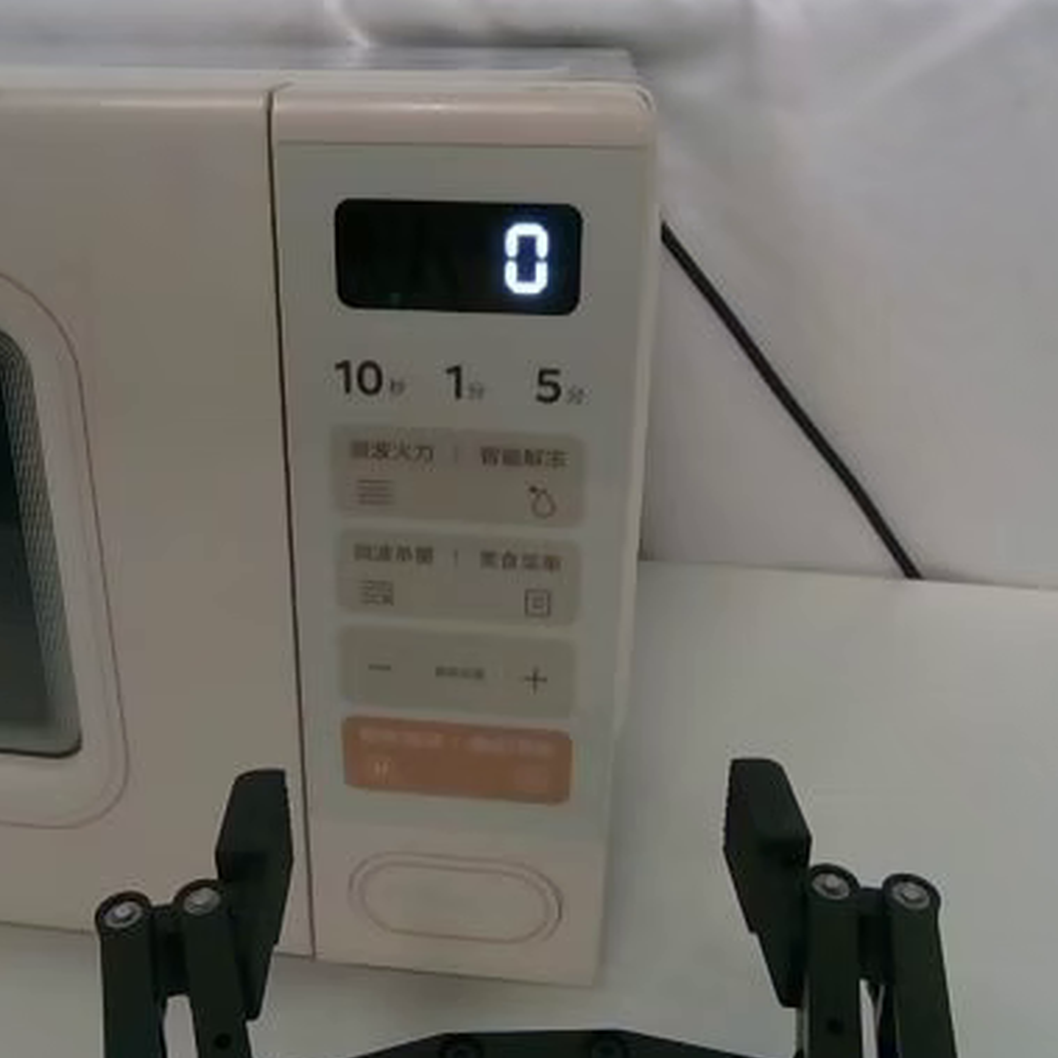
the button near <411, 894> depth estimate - 12 inches
